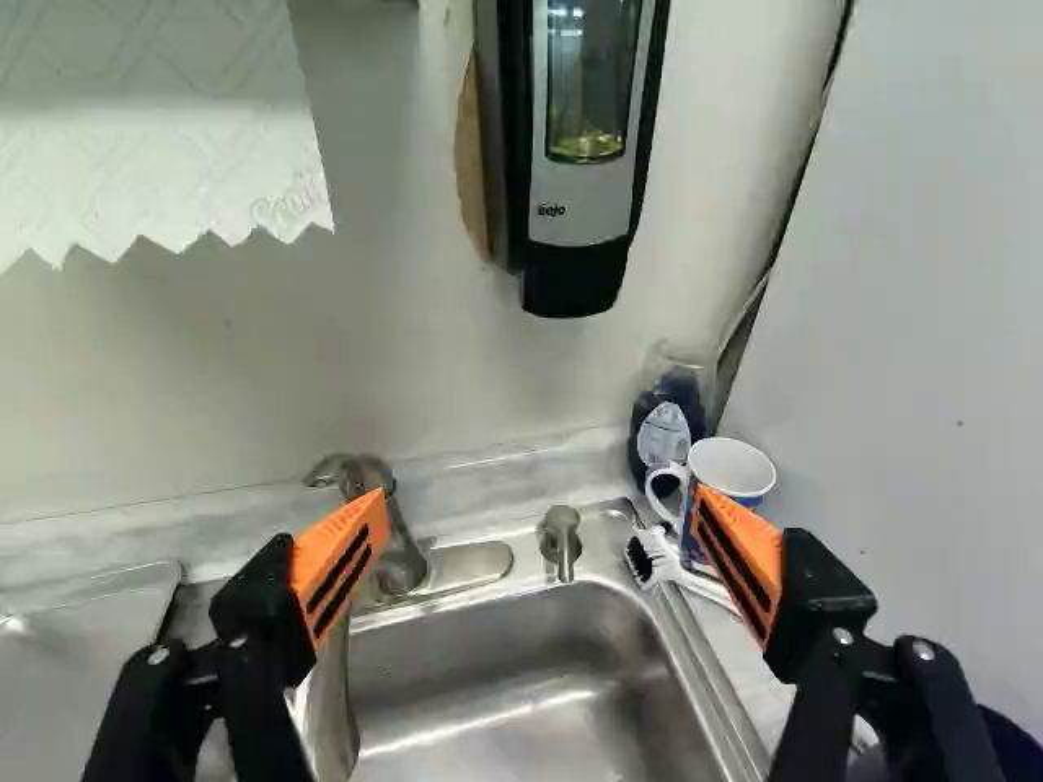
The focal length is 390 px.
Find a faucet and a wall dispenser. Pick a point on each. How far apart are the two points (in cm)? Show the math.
Faucet: at (559, 546), depth ≈ 46.9 cm
Wall dispenser: at (571, 69), depth ≈ 23.1 cm
Offset across the image ≈ 37.1 cm
Depth offset = 46.9 − 23.1 = 23.8 cm
Total distance = √(offset across the image² + depth offset²) = √(37.1² + 23.8²) = 44.1 cm
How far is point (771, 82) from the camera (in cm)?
33.9
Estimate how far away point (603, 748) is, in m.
0.491
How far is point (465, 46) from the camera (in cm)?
28.4
